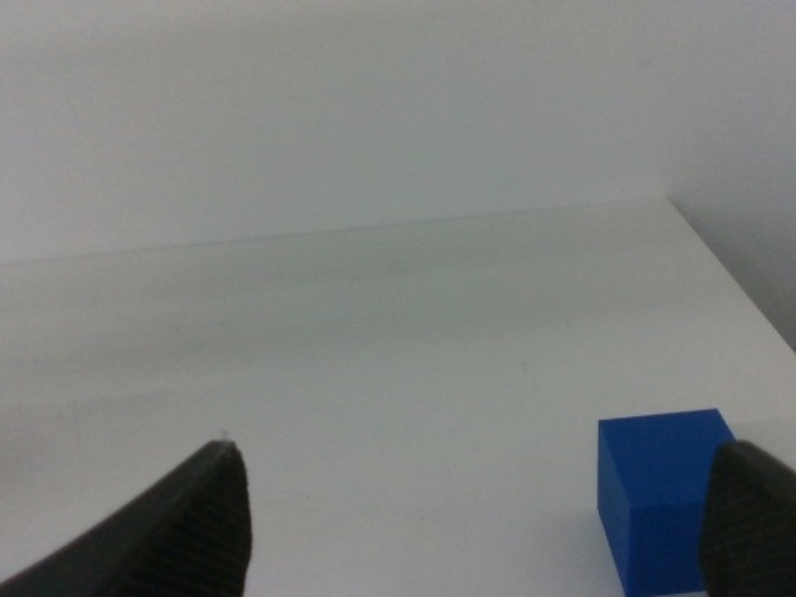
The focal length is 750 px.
[request] How far off are the gripper fingertips from the blue cube @ (665, 496) (mm)?
[reply] 172mm
